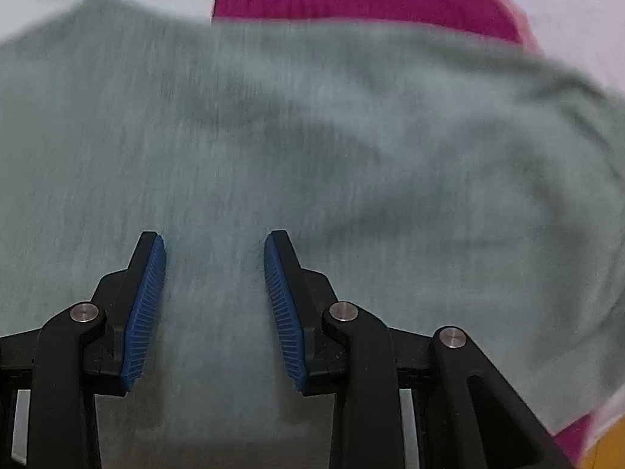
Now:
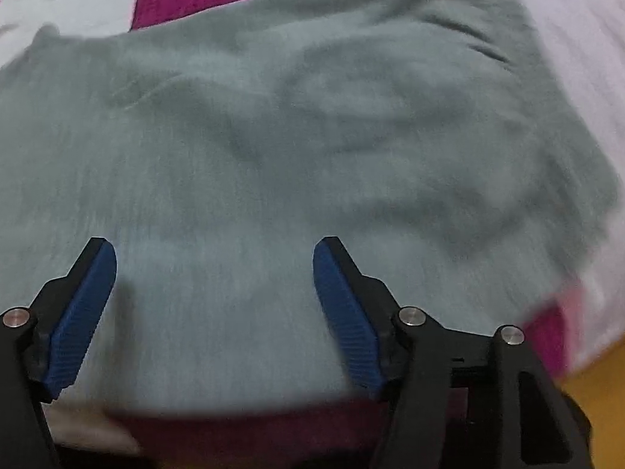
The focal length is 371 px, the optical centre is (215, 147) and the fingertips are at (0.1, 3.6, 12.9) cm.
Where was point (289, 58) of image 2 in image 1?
[436, 122]
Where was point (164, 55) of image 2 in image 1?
[278, 72]
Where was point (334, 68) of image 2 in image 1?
[484, 149]
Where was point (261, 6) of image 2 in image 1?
[403, 42]
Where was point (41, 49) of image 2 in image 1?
[96, 13]
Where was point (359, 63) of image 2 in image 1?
[507, 149]
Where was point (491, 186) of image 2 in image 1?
[582, 304]
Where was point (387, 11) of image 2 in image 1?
[533, 91]
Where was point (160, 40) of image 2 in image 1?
[272, 48]
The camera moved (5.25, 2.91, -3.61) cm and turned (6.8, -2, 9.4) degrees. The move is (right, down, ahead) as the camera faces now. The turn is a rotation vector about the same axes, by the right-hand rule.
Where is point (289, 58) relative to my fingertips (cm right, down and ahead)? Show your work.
In image 1: (436, 122)
Lens distortion: too large to triangulate
Depth: about 15.3 cm
Right of the camera: about 3.2 cm
Down from the camera: about -3.8 cm
Offset = (right, down, depth) - fingertips = (3.2, -3.8, 15.3) - (0.1, 3.6, 12.9) = (3.1, -7.4, 2.4) cm
Between the fingers? no
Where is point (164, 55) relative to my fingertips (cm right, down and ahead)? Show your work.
In image 1: (278, 72)
Lens distortion: small
Without the rotation = (278, 72) rotated by (-6.8, 2, -9.4) degrees = (281, 106)
Parallax in x = 281 - 164 = 117 px
Pixels from centre = 281 - 215 = 66 px
Depth = (focal length * move right - pixels from centre * move ahead) / parallax = (371 * 5.25 - 66 * (-3.61)) / 117 = (1947.75 - (-238.26)) / 117 = 2186.01 / 117 = 18.7 cm
Right of the camera: about -2.6 cm
Down from the camera: about -4.8 cm
Offset = (right, down, depth) - fingertips = (-2.6, -4.8, 18.7) - (0.1, 3.6, 12.9) = (-2.7, -8.4, 5.8) cm
Between the fingers? no
